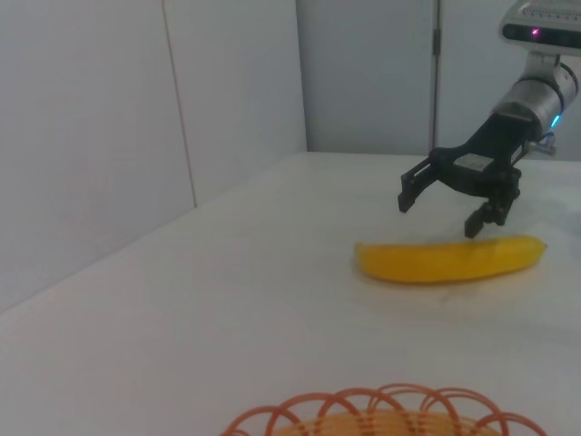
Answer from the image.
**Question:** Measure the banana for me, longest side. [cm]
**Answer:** 17.9 centimeters.

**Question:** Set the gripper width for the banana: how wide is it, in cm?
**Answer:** 3.8 centimeters.

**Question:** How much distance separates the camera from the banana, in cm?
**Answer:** 52.8 centimeters.

